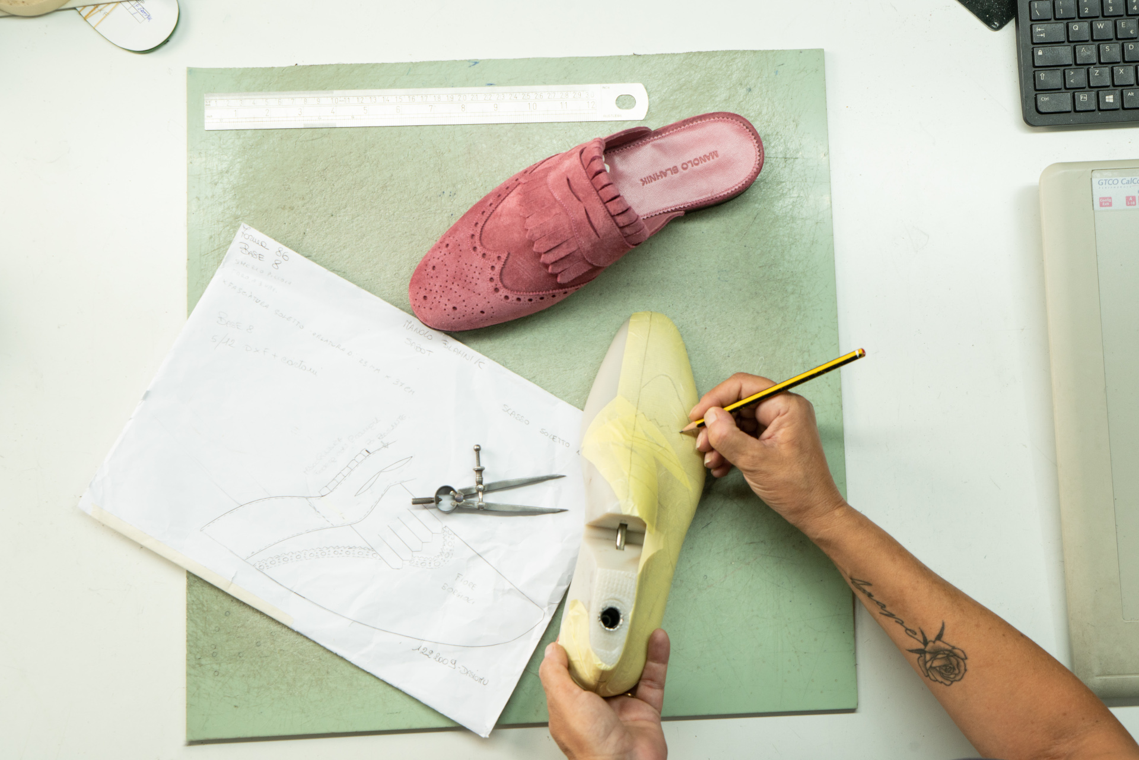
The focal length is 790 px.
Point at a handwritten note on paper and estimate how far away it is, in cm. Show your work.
Pixel: (343, 478)
Edge pixels: (175, 344), (544, 624)
Span in the image = sqrt((544 - 175)^2 + (624 - 344)^2) = 463 px
Actual span: about 32.4 cm
Distance = focal length * actual span / span in the image = 790 * 32.4 / 463 = 55.3 cm
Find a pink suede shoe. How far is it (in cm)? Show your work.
Pixel: (579, 218)
Edge pixels: (411, 303), (753, 129)
Span in the image = sqrt((753 - 411)^2 + (303 - 129)^2) = 384 px
Actual span: about 26.8 cm
Distance = focal length * actual span / span in the image = 790 * 26.8 / 384 = 55.1 cm
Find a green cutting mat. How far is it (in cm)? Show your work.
Pixel: (683, 272)
Edge pixels: (426, 67), (716, 711)
Span in the image = sqrt((716 - 426)^2 + (711 - 67)^2) = 706 px
Actual span: about 50.9 cm
Distance = focal length * actual span / span in the image = 790 * 50.9 / 706 = 57.0 cm
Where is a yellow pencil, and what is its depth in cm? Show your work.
Pixel: (787, 385)
Edge pixels: (680, 431), (865, 351)
Span in the image = sqrt((865 - 680)^2 + (431 - 351)^2) = 202 px
Actual span: about 12.2 cm
Distance = focal length * actual span / span in the image = 790 * 12.2 / 202 = 47.7 cm
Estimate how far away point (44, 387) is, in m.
0.556
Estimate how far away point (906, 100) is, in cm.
58.6
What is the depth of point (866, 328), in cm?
57.7
